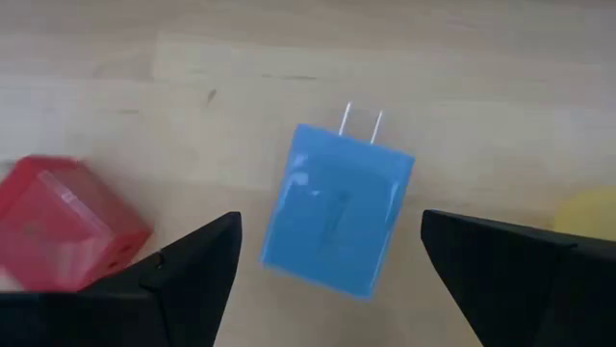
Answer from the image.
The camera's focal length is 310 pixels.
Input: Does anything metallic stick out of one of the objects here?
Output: Yes, two thin prongs.
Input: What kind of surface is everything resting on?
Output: The things are on a light-coloured wooden surface.
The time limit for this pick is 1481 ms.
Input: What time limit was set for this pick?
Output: 1481 ms
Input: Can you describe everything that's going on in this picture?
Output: A blue block with two thin metal prongs sits near the middle of a light wooden surface, between two black gripper fingers. A shiny red block with angled sides is on the left, and part of a yellow object shows at the right edge.
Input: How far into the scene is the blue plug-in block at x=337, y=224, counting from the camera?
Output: 110 millimetres.
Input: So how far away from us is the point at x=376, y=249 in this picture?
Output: 109 millimetres.
